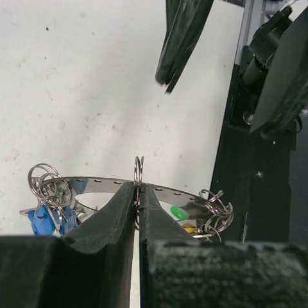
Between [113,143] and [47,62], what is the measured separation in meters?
0.198

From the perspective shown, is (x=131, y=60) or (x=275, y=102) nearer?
(x=275, y=102)

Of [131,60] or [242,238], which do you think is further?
[131,60]

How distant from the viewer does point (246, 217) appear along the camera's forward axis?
0.427 metres

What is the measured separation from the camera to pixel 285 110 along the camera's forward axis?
0.103 meters

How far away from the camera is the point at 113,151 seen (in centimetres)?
43.8

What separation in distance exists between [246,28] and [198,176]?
0.379 metres

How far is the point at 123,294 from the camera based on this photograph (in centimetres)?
9.4

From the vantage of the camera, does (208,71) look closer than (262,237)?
No

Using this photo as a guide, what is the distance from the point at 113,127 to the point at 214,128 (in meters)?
0.176

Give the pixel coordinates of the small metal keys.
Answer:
[45, 219]

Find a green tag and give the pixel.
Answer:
(176, 212)

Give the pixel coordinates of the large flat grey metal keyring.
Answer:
(90, 185)

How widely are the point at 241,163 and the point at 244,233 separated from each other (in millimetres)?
115

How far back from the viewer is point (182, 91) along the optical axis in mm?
512

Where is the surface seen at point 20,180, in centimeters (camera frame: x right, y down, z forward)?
(-19.2, 3.8, 39.5)

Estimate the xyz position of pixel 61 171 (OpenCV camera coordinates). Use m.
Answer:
(-0.138, 0.026, 0.411)

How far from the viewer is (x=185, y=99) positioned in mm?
506

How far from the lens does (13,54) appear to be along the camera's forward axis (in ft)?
1.597

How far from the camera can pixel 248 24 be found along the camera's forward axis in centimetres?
62.4
